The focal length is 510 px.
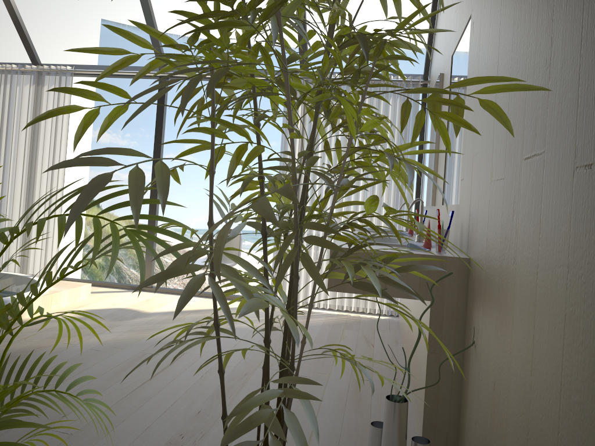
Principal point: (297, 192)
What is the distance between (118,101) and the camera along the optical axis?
14151mm

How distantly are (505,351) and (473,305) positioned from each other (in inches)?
18.8

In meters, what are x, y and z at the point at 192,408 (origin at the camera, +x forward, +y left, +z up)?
(2.27, 0.46, -0.95)

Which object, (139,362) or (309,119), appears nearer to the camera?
(139,362)

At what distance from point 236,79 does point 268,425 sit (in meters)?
0.55

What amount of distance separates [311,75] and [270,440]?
24.3 inches

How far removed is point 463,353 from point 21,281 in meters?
3.82

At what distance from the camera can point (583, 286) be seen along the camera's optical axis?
872 millimetres

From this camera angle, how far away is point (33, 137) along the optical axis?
16.4 feet

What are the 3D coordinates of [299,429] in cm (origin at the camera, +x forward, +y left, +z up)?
(74, 0, -34)

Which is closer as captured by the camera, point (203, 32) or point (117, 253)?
point (203, 32)

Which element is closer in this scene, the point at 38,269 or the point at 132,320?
the point at 132,320

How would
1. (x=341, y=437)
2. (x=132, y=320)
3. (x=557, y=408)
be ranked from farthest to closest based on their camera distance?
1. (x=132, y=320)
2. (x=341, y=437)
3. (x=557, y=408)

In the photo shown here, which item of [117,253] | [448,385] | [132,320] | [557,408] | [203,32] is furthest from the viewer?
[132,320]

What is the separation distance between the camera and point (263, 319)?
4.08 meters

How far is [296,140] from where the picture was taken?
15.1 ft

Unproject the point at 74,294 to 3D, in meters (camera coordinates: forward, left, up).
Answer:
(4.17, 1.81, -0.83)

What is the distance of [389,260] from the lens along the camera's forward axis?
0.93 m

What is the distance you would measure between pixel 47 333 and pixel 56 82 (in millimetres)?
2718

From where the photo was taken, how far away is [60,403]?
7.28ft

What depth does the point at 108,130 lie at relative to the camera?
552 inches

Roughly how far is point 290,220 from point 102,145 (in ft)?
45.9

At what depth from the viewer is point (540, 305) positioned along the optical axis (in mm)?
1090
